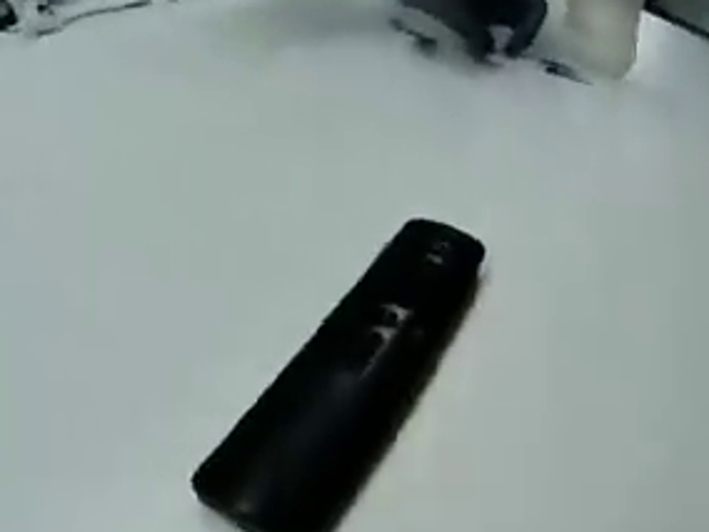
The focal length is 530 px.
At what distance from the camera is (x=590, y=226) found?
0.28 meters

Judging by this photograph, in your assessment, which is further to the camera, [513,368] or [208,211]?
[208,211]

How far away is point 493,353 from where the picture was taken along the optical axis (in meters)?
0.20

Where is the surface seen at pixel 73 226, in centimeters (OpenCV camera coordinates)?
(-14.0, -2.5, 24.1)

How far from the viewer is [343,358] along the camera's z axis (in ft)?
0.56

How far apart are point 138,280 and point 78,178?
0.11 metres

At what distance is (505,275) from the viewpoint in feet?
0.77

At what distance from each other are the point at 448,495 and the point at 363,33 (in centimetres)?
47.7

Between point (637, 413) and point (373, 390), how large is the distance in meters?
0.11

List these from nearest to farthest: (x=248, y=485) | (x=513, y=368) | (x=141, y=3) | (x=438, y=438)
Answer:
(x=248, y=485)
(x=438, y=438)
(x=513, y=368)
(x=141, y=3)

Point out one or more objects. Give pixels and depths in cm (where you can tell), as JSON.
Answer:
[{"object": "clear jug", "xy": [602, 3]}, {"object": "black remote control", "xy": [340, 383], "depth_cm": 16.4}, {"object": "white table", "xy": [23, 398], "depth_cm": 16.2}]

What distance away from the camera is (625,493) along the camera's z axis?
6.23 inches

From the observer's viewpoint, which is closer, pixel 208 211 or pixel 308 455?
pixel 308 455

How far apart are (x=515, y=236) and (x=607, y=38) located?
0.38 m

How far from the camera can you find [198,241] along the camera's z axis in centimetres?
23.5

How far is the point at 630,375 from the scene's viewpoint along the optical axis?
19.9 cm

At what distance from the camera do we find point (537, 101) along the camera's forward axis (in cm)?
41.2

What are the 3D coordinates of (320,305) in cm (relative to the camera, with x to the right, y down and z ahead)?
(-1.3, 1.6, 21.0)
